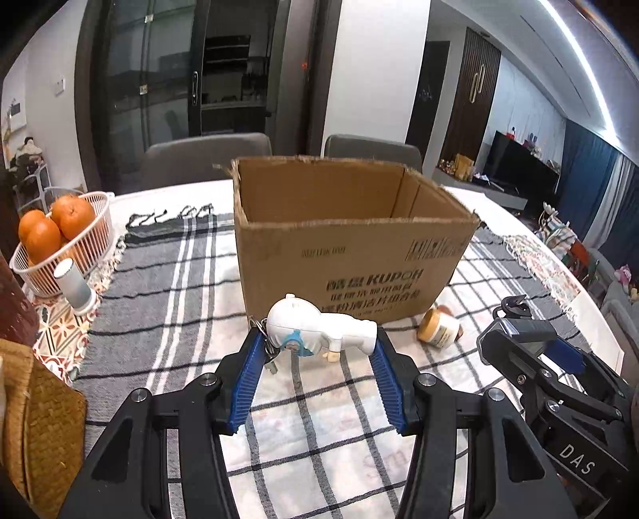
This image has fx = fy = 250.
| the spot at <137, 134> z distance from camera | 1024 millimeters |
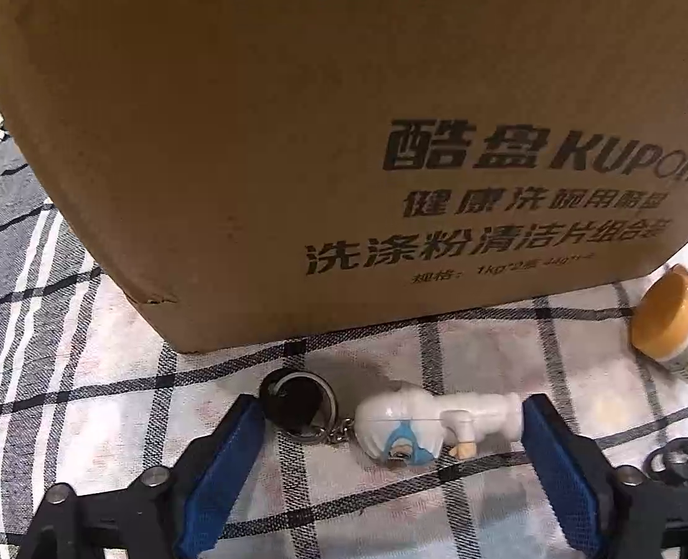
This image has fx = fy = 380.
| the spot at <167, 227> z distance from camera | 72 millimeters |
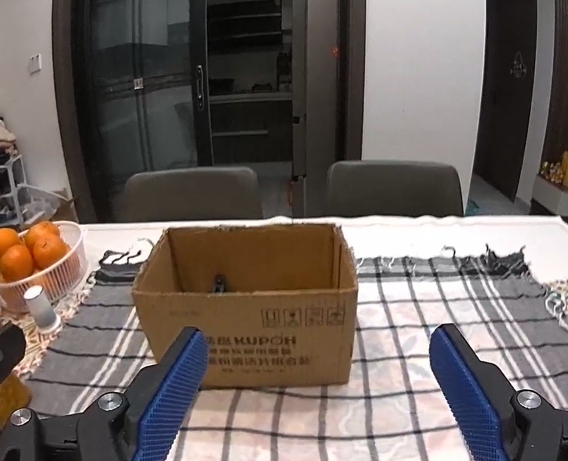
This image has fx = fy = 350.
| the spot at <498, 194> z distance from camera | 2866 millimeters |
